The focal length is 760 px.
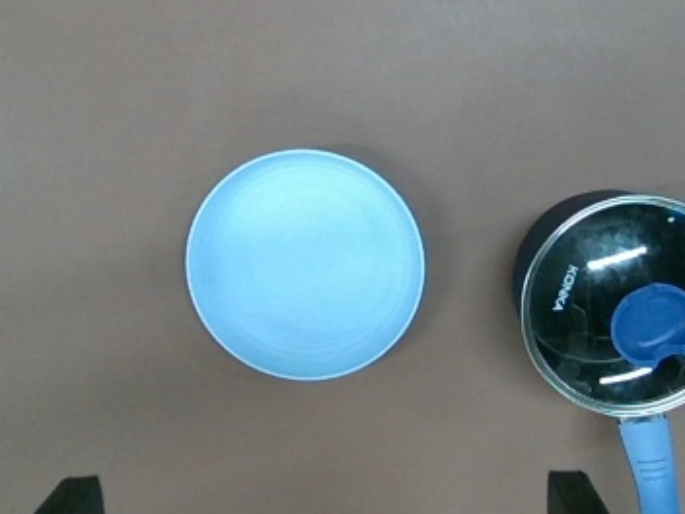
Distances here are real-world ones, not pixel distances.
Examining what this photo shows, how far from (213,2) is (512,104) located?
0.26 metres

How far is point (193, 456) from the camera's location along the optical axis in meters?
0.70

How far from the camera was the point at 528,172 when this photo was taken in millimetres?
629

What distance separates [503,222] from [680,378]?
18.6 cm

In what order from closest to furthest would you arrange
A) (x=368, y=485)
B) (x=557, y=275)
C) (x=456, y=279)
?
(x=557, y=275) < (x=456, y=279) < (x=368, y=485)

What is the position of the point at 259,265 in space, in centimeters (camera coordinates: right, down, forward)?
(-7.1, 0.7, 66.1)

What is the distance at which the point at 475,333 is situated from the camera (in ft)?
2.17

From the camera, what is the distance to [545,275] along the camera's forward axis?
55.3cm

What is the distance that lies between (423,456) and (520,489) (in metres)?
0.09

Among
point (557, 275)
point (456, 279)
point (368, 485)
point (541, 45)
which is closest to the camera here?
point (557, 275)

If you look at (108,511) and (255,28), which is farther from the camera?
(108,511)

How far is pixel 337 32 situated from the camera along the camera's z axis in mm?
616

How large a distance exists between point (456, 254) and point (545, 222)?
85 millimetres

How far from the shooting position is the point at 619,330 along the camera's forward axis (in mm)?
542

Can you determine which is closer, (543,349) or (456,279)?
(543,349)

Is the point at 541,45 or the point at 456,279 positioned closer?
the point at 541,45

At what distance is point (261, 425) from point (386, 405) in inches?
4.49

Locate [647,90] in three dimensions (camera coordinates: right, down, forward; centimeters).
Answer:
(25.3, -13.8, 60.7)

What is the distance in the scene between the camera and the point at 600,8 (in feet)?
1.96

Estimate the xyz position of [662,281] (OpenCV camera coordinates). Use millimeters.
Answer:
(239, 18, 553)

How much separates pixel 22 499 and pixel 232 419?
214 mm

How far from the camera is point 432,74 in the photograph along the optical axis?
618mm

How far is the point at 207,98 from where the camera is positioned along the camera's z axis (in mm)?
636
